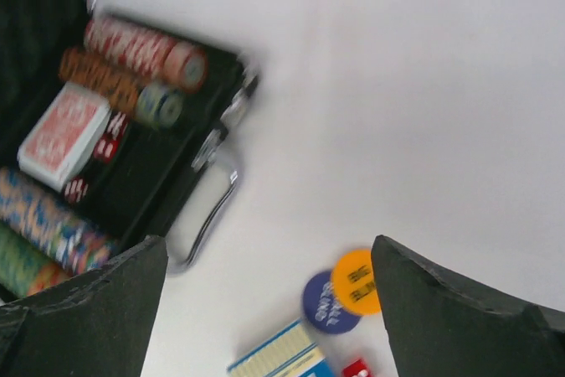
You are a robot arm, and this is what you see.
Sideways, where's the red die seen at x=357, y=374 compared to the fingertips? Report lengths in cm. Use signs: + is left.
-5.9
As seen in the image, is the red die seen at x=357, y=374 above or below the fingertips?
below
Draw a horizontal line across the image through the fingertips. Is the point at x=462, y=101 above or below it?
above
